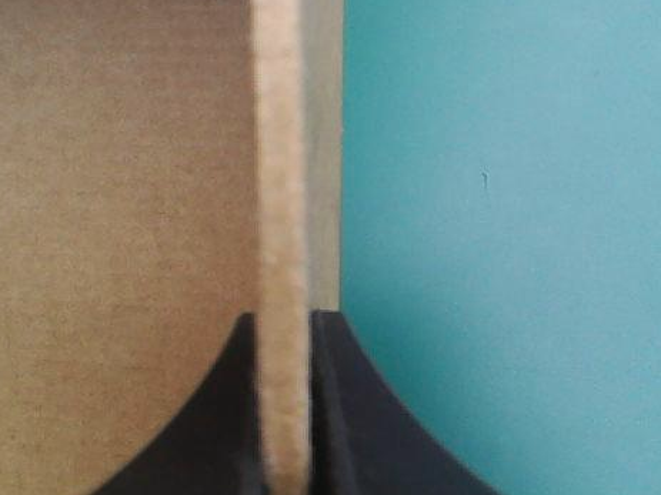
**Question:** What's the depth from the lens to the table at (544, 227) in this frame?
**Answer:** 39.9 cm.

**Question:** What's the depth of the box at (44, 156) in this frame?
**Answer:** 18.1 cm.

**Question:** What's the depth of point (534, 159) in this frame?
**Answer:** 40.9 cm.

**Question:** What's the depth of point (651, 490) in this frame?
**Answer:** 36.0 cm.

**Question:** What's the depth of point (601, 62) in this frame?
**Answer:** 41.6 cm.

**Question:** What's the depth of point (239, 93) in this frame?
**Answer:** 17.4 cm.

